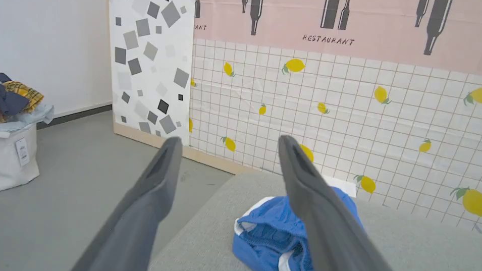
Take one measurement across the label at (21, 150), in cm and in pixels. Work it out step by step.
Physical size ≈ 11.0 cm
Edge pixels: (19, 139), (25, 165)
Apparent size = √((25 - 19)² + (165 - 139)²) = 27 px
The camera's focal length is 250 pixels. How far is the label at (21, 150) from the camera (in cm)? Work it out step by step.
Depth = focal length × physical size / apparent size = 250 × 11.0 / 27 = 101.9 cm
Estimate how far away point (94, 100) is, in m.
1.740
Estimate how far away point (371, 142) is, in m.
0.882
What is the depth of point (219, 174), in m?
1.185
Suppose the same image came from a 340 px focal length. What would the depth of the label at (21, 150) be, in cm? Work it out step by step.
Depth = focal length × physical size / apparent size = 340 × 11.0 / 27 = 138.5 cm
